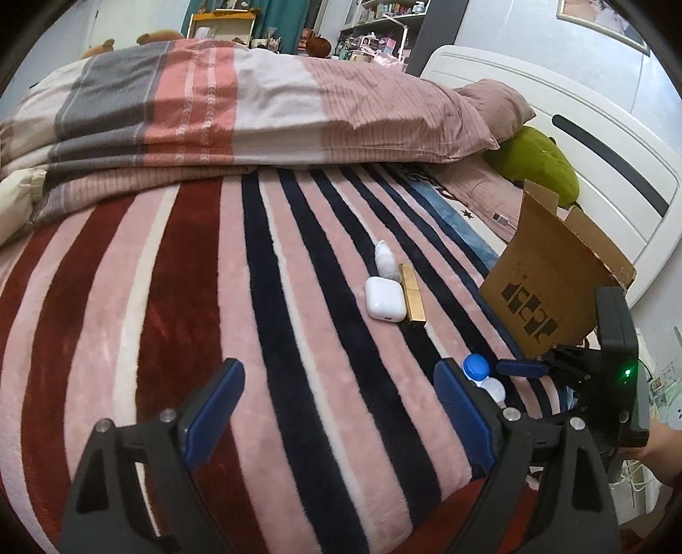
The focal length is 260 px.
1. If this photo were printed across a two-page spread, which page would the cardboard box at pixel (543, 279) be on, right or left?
right
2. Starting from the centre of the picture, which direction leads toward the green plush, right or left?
right
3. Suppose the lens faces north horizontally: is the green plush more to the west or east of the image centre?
east
